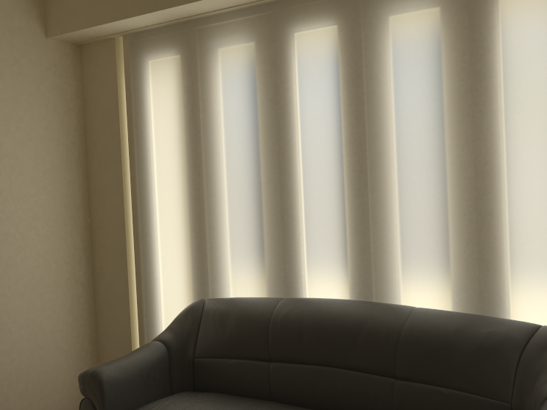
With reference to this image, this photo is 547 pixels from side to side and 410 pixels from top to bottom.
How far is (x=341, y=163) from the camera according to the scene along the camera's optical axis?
11.8 ft

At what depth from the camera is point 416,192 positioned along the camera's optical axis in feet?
11.2

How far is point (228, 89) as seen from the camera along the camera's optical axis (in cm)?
395

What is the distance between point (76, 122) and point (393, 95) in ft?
7.62

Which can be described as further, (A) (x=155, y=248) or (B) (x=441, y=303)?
(A) (x=155, y=248)

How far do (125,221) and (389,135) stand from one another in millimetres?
1994

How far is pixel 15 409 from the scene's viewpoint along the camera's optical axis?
4.09 metres

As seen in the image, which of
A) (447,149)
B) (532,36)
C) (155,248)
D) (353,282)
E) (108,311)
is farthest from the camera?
(108,311)

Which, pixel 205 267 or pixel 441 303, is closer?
pixel 441 303

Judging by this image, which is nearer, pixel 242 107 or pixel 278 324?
pixel 278 324

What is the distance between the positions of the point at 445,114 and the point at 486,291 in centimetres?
89

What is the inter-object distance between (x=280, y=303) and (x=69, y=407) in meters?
1.94

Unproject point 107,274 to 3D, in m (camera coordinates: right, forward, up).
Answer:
(-1.19, 4.60, -0.50)

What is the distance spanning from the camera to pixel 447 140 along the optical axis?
3.30m

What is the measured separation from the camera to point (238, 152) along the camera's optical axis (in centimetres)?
394

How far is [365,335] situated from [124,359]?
50.8 inches

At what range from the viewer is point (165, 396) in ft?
11.8

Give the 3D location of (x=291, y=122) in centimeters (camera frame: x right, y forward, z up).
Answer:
(10, 374, 47)

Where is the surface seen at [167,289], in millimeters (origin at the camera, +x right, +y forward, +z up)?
(-703, 4298, -561)

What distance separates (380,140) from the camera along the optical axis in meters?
3.48

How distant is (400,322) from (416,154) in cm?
86

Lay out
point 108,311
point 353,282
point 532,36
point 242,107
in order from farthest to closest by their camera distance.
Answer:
point 108,311
point 242,107
point 353,282
point 532,36

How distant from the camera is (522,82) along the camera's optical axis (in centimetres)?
311
